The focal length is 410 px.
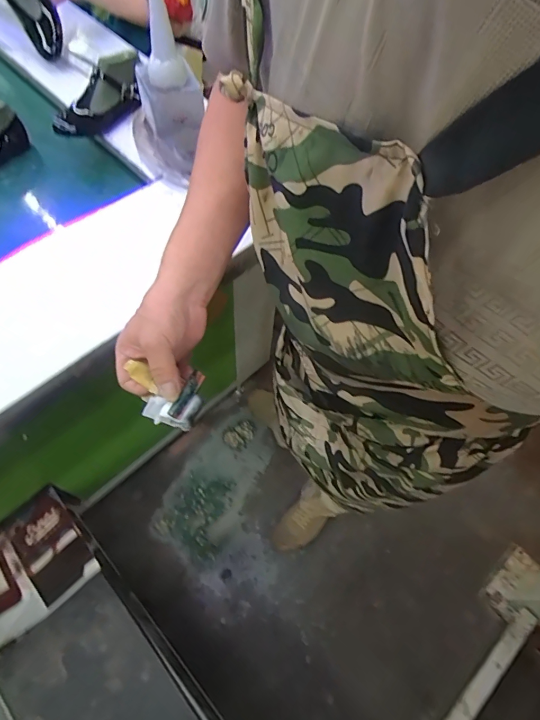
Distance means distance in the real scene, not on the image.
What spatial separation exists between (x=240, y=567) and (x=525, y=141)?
129.7cm

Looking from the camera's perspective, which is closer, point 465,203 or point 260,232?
point 465,203

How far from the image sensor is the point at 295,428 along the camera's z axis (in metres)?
0.79

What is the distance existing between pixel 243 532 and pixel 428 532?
1.967 feet

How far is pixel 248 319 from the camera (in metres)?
1.10

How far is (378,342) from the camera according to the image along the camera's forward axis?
0.990 ft

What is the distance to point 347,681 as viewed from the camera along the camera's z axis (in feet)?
3.76

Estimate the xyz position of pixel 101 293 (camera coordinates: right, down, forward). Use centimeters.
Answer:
(-37.7, -14.9, 91.8)

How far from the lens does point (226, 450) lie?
142.5 cm

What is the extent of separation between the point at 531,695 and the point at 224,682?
80.8cm

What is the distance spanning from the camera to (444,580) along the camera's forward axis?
1279 mm

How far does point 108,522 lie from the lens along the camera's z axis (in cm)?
124.1

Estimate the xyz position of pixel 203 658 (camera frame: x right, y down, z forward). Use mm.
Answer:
(-182, 811, 1115)

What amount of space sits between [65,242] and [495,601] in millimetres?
1502

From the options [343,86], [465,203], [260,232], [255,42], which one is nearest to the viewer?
[465,203]

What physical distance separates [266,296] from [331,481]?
52.0 cm

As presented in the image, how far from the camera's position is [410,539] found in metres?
1.32

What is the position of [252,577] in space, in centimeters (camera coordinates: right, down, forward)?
(-5.1, 64.6, 121.9)

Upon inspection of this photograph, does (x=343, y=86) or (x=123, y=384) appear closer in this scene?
(x=343, y=86)

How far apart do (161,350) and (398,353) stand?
0.23 metres

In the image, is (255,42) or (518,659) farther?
(518,659)

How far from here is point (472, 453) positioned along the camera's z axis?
45.9cm

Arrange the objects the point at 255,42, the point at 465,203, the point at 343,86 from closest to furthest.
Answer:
the point at 465,203 < the point at 343,86 < the point at 255,42
